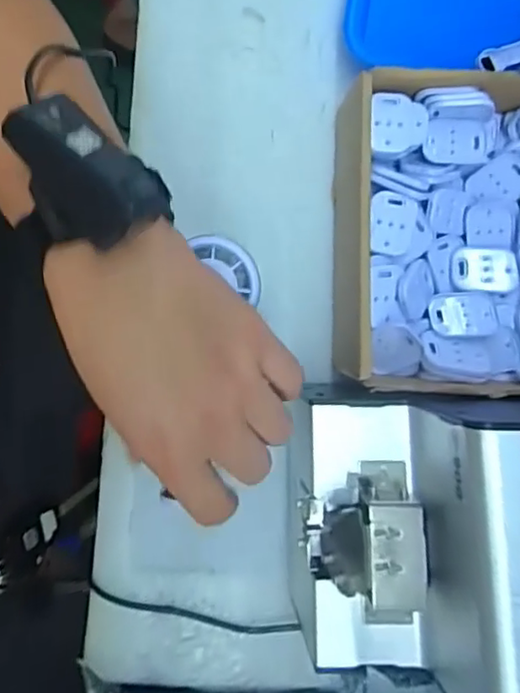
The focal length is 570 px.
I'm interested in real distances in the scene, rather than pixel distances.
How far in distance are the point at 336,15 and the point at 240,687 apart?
1.447 ft

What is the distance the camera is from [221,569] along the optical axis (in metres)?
0.397

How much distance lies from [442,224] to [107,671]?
33.9 centimetres

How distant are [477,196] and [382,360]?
13.0cm

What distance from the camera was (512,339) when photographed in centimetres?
36.9

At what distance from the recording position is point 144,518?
1.288 feet

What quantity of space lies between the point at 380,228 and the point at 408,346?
0.240 feet

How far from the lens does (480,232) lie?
0.377 m

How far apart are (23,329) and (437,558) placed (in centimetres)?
29.7

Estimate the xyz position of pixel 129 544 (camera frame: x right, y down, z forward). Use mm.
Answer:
(-83, 112, 392)

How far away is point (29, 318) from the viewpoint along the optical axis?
41.5cm

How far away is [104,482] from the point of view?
15.35 inches

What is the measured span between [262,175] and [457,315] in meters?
0.156

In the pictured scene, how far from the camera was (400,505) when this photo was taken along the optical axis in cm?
30.6

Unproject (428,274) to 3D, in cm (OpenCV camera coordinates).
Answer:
(10.9, -5.3, 37.6)

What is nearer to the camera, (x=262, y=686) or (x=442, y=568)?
(x=442, y=568)

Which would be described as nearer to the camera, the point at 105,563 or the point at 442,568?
the point at 442,568

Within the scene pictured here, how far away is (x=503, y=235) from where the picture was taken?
1.229 feet

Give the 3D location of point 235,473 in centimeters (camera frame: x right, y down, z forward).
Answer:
(-1.4, 5.7, 31.5)

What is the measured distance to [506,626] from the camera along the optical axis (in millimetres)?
272
